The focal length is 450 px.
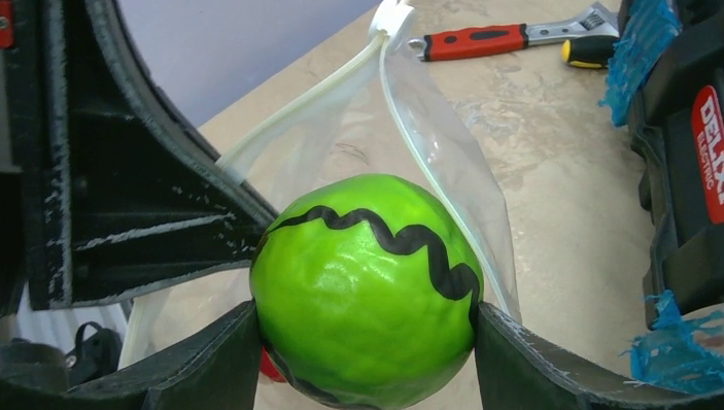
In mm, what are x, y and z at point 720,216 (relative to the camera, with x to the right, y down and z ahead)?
(167, 6, 200)

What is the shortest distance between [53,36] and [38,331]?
42.2 centimetres

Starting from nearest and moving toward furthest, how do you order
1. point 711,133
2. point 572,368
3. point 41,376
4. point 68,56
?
point 572,368, point 68,56, point 711,133, point 41,376

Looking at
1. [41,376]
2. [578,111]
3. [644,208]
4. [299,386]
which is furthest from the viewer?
[578,111]

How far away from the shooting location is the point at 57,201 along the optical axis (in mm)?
117

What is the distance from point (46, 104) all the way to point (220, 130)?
41.7 cm

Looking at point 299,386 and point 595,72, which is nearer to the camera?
point 299,386

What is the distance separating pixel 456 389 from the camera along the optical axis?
0.32 meters

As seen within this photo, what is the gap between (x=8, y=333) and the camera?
0.397 ft

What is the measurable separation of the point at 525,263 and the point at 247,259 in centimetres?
24.7

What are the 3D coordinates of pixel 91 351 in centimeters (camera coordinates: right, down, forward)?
(-22.9, 12.4, 38.3)

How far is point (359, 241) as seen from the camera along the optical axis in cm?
11.9

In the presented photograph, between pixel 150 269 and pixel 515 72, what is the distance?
0.41m

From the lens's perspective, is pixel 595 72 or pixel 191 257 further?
pixel 595 72

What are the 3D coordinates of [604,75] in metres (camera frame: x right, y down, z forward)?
(0.236, -0.126, 0.424)

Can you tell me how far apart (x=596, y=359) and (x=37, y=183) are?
329 mm

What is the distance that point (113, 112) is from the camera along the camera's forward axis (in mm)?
120

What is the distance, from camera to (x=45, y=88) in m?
0.10

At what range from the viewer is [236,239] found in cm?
16.7

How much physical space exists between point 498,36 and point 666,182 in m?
0.28

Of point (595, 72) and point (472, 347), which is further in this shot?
point (595, 72)

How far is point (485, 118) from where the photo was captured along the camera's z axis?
0.43 metres

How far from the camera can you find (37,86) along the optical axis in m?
0.10
